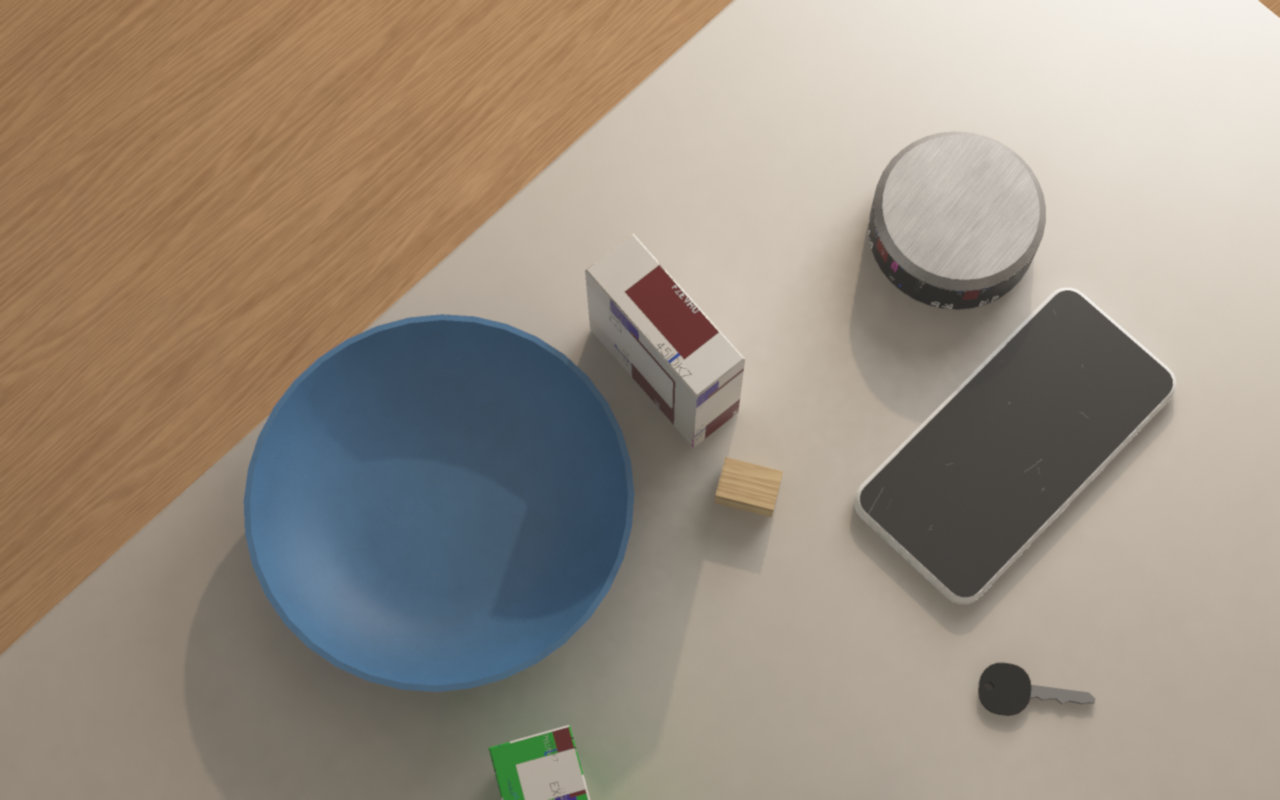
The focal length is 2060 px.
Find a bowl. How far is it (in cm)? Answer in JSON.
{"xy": [438, 503], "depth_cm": 99.5}
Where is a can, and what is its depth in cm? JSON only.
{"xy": [956, 220], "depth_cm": 100.6}
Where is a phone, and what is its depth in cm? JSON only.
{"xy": [1014, 445], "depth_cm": 99.8}
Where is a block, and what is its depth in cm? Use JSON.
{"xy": [748, 487], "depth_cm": 98.6}
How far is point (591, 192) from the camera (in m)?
1.05
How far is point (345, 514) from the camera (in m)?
0.99
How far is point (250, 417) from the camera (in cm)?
172.2
